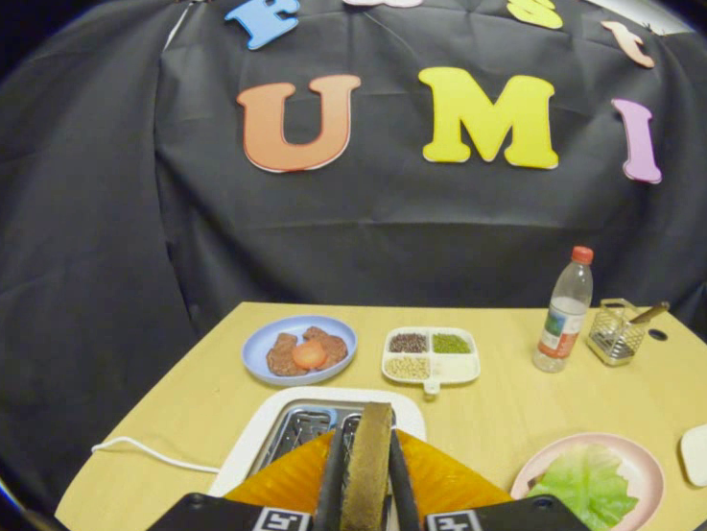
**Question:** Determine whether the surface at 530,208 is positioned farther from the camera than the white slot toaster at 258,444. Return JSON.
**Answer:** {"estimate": true}

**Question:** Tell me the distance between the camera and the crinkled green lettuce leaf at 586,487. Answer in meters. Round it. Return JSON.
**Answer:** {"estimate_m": 0.16}

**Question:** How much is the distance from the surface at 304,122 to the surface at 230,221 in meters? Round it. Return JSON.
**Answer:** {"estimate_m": 0.34}

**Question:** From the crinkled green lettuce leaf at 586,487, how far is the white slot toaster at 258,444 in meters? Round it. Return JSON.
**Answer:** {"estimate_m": 0.33}

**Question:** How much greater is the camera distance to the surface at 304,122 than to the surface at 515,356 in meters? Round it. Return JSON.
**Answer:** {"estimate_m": 0.22}

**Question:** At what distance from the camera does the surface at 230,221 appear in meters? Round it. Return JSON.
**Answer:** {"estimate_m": 0.76}

